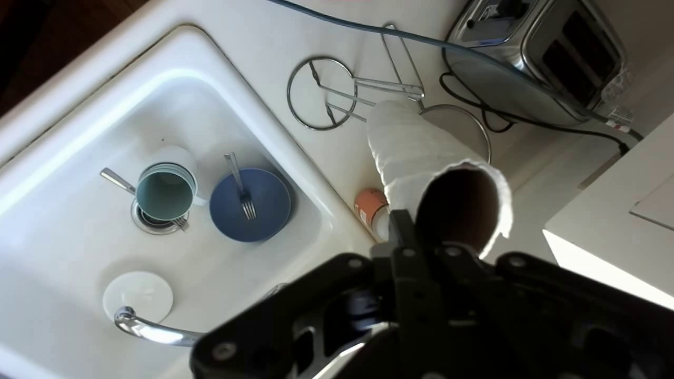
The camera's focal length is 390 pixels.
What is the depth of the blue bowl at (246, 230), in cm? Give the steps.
Real span ≈ 16.9 cm
Edge pixels: (209, 205), (290, 205)
Span in the image = 290 - 209 = 81 px
Depth = focal length * real span / span in the image = 390 * 16.9 / 81 = 81.4 cm
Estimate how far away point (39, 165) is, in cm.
56.4
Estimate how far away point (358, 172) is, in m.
0.76
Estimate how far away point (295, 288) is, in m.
0.11
